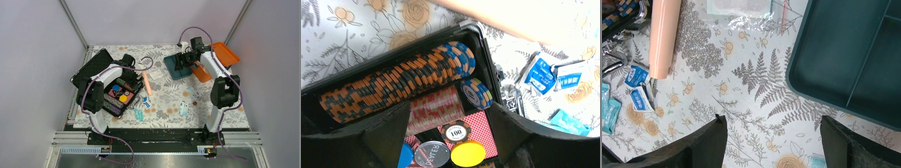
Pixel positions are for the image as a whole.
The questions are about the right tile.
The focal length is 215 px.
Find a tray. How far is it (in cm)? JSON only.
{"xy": [879, 46], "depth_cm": 24.0}
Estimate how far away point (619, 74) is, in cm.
36.9
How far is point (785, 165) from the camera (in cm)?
31.2
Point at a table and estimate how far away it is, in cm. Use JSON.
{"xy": [761, 86], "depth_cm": 29.6}
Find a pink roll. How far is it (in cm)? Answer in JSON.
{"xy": [666, 21], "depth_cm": 28.5}
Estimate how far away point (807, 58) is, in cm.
26.7
